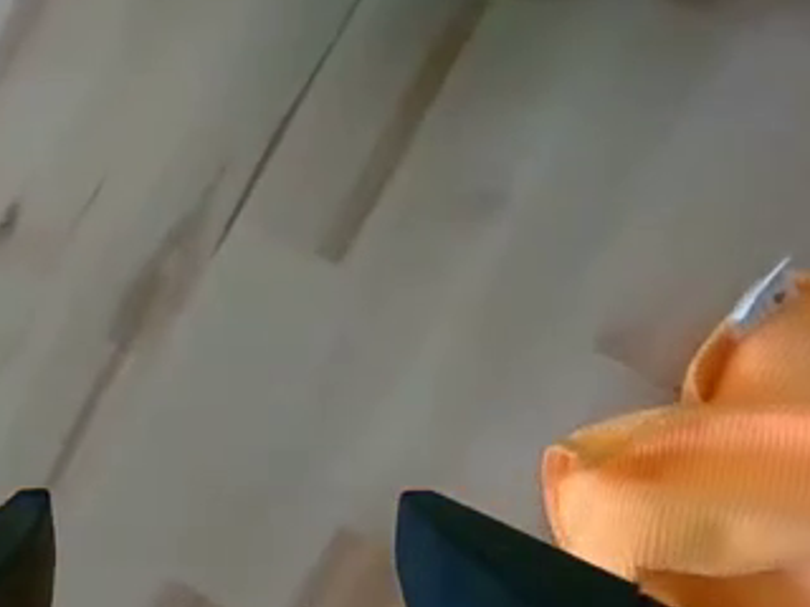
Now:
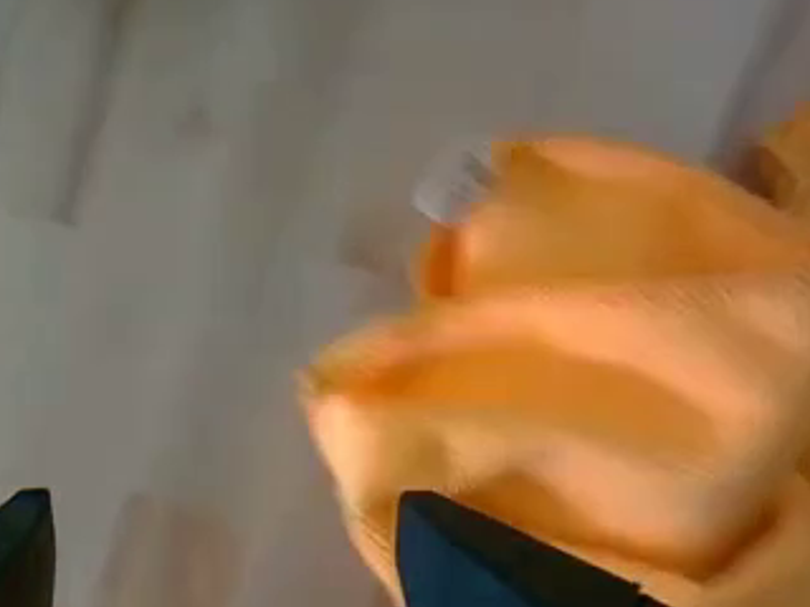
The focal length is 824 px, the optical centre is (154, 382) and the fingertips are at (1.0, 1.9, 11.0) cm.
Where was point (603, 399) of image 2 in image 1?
out of view
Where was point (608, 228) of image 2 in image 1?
out of view
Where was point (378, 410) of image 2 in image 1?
[628, 491]
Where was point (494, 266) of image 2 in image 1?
[769, 380]
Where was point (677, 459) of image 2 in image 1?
out of view
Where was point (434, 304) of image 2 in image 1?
[699, 404]
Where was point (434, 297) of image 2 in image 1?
[700, 398]
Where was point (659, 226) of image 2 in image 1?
out of view
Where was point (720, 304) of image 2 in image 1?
out of view
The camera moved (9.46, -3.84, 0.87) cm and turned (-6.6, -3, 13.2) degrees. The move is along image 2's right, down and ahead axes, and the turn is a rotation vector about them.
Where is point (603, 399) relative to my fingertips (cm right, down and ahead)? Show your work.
Same point in image 1: out of view, so can't triangulate
Depth ≈ 19.2 cm
Right of the camera = (x - centre x) * depth / focal length = (603 - 154) * 19.2 / 824 = 10.5 cm
Down from the camera = (y - centre y) * depth / focal length = (399 - 382) * 19.2 / 824 = 0.4 cm
From the fingertips = (right, down, depth) - fingertips = (10.5, 0.4, 19.2) - (1.0, 1.9, 11.0) = (9.5, -1.5, 8.2) cm
Between the fingers? no
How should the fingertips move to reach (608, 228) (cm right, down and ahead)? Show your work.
Same point in image 1: out of view, so can't triangulate
Depth ≈ 20.3 cm
Right of the camera = (x - centre x) * depth / focal length = (608 - 154) * 20.3 / 824 = 11.2 cm
Down from the camera = (y - centre y) * depth / focal length = (228 - 382) * 20.3 / 824 = -3.8 cm
From the fingertips = (right, down, depth) - fingertips = (11.2, -3.8, 20.3) - (1.0, 1.9, 11.0) = (10.2, -5.7, 9.3) cm
Between the fingers? no
